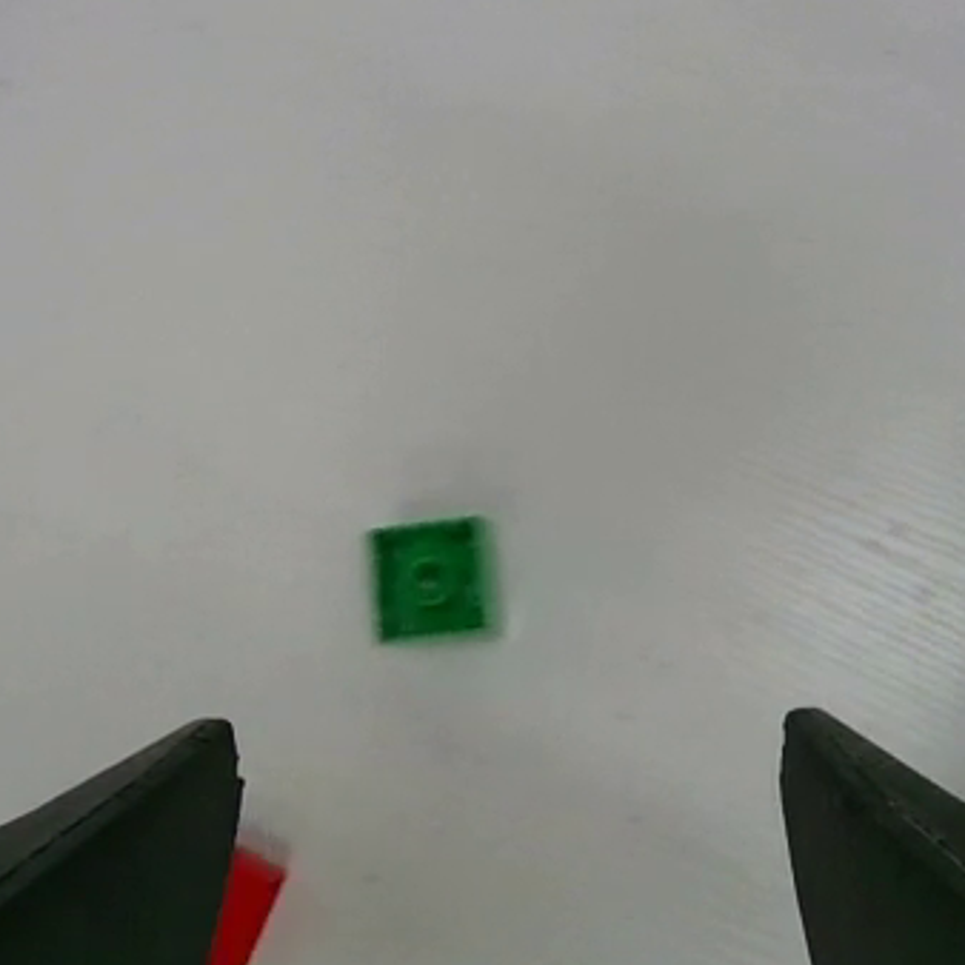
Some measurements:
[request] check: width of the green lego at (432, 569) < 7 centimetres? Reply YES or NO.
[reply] YES
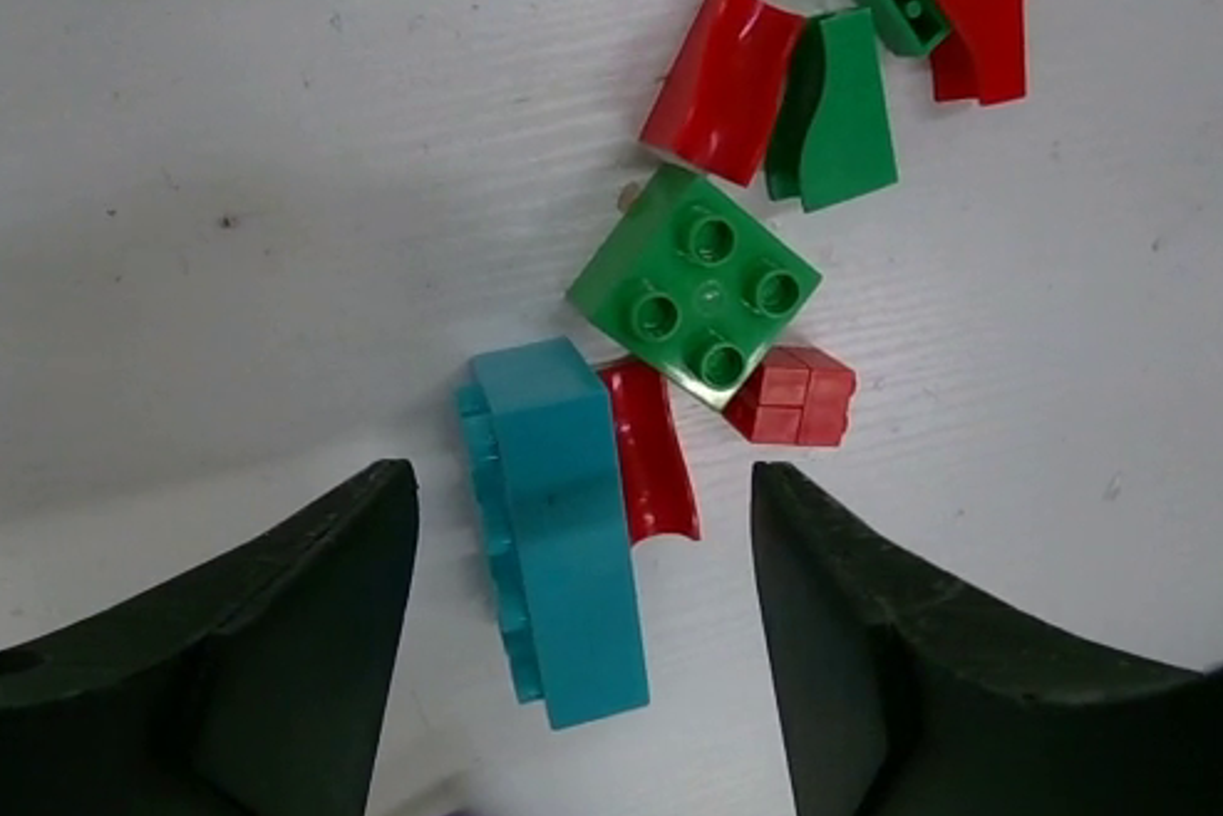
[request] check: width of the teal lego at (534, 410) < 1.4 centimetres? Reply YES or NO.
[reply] NO
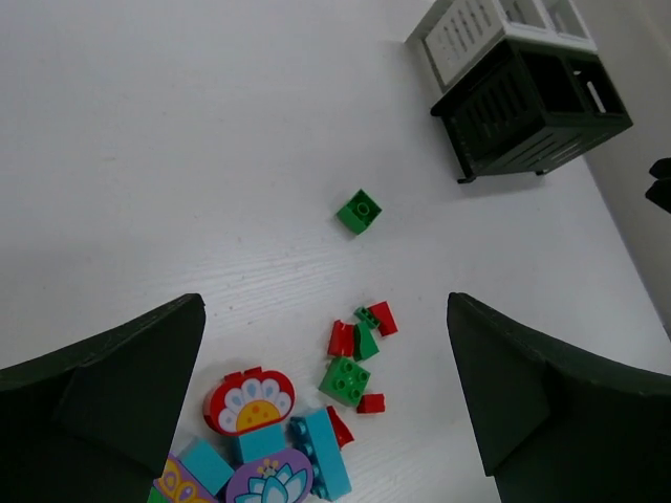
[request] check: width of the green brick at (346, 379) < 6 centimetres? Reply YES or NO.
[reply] YES
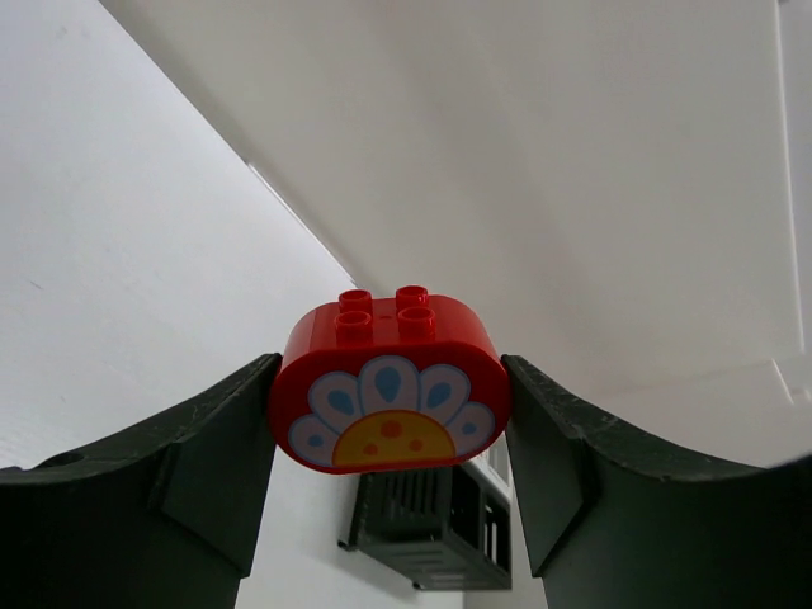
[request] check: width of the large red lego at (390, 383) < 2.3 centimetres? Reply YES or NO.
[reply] NO
